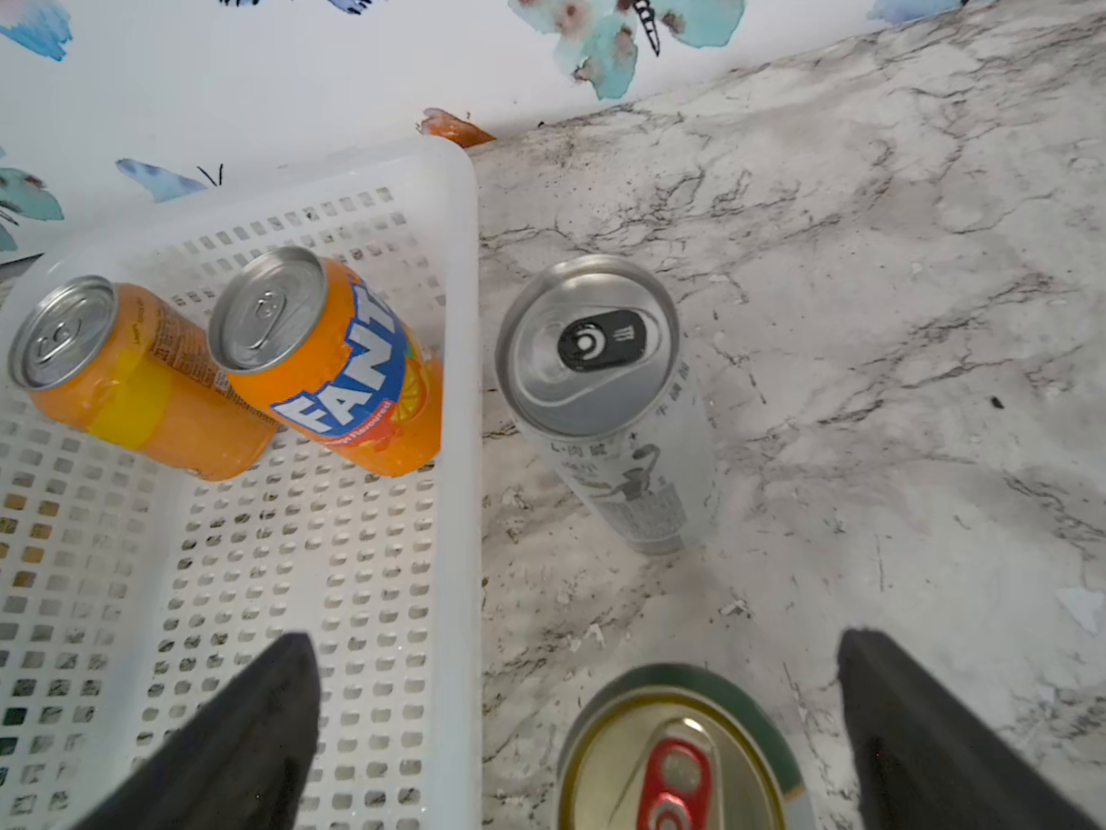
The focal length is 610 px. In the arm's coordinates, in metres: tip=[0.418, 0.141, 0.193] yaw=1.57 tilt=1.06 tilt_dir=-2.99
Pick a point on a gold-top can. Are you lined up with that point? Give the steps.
Gold-top can: at (672, 785)
Going straight down, the gripper lands at: (640, 704)
Offset right in the image: about 0.007 m
Offset up in the image: about -0.015 m
Image right, in the arm's axes = (cos(yaw), sin(yaw)) = (cos(1.57), sin(1.57)) = (0.001, 1.000)
Image up, in the arm's axes = (-sin(yaw), cos(yaw)) = (-1.000, 0.001)
Move = offset right * image right + offset up * image up = 0.007 * (0.001, 1.000) + (-0.015) * (-1.000, 0.001) = (0.015, 0.007) m
New position = tip + move = (0.418, 0.141) + (0.015, 0.007) = (0.433, 0.148) m
Distance to move = sqrt(0.015^2 + 0.007^2) = 0.017 m
Lined up (within 0.02 m)? 0.017 < 0.02, so yes
